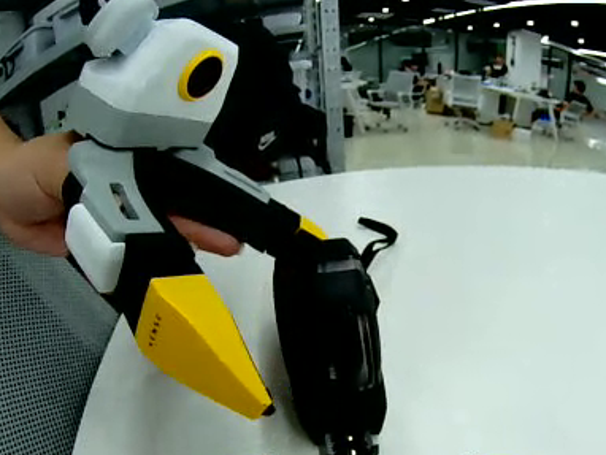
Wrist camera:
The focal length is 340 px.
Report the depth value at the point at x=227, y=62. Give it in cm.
Somewhere near 14 cm.
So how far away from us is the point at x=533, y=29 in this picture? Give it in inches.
About 151 in from the camera.
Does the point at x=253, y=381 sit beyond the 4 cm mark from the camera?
yep
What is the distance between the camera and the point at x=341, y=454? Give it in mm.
137 mm.
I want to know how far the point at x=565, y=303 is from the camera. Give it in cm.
Depth: 20 cm.
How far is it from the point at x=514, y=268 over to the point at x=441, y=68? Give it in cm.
~559 cm
